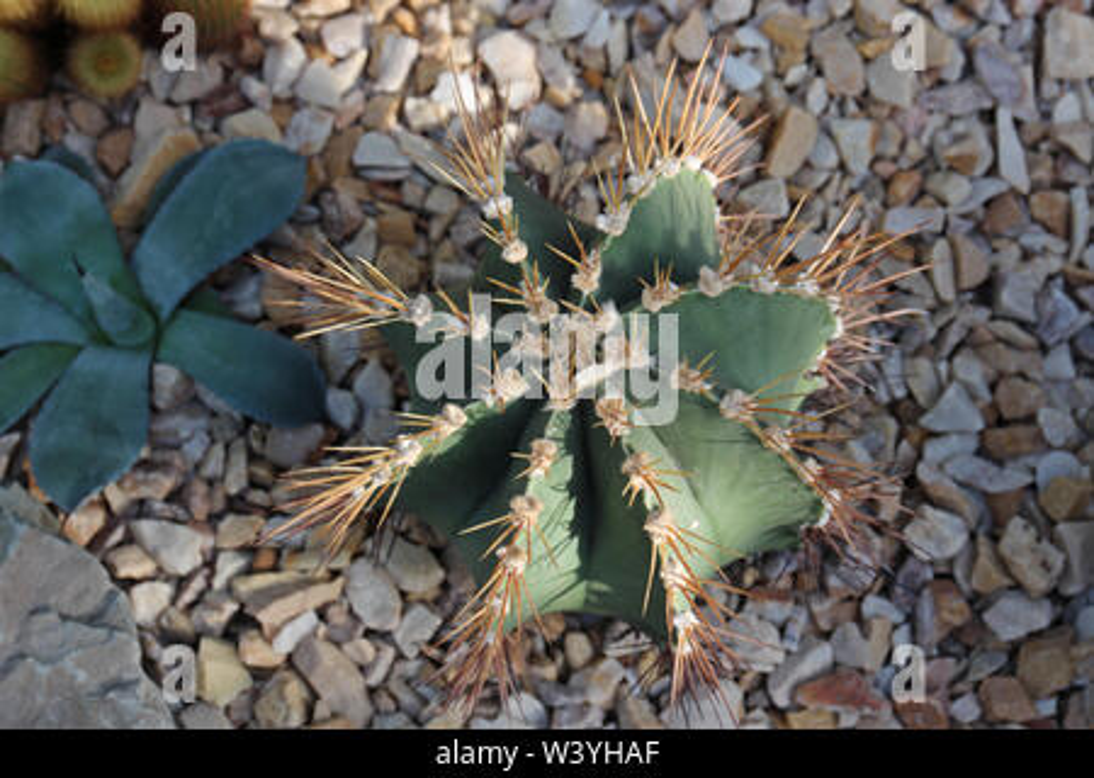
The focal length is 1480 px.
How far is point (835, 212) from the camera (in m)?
0.665
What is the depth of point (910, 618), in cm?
61.4
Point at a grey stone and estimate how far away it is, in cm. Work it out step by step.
Position in the image: (373, 596)
Edge pixels: (356, 562), (390, 630)
Span in pixels = √((390 − 356)² + (630 − 562)²) = 76 px
Actual span ≈ 3.1 cm
Depth = focal length × actual span / span in pixels = 1480 × 3.1 / 76 = 60.4 cm
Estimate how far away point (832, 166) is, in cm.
67.3
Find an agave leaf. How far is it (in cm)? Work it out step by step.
Position in the image: (215, 217)
Edge pixels: (142, 288), (290, 151)
Span in pixels = √((290 − 142)² + (288 − 151)²) = 202 px
Actual span ≈ 8.3 cm
Depth = focal length × actual span / span in pixels = 1480 × 8.3 / 202 = 60.8 cm
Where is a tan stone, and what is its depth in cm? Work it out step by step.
Position in the image: (151, 173)
Edge pixels: (115, 222), (185, 130)
Span in pixels = √((185 − 115)² + (222 − 130)²) = 116 px
Actual span ≈ 5.0 cm
Depth = focal length × actual span / span in pixels = 1480 × 5.0 / 116 = 63.8 cm
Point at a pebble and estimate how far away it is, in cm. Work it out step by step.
Position in the image: (334, 679)
Edge pixels: (302, 643), (368, 720)
Span in pixels = √((368 − 302)² + (720 − 643)²) = 101 px
Actual span ≈ 4.1 cm
Depth = focal length × actual span / span in pixels = 1480 × 4.1 / 101 = 60.1 cm
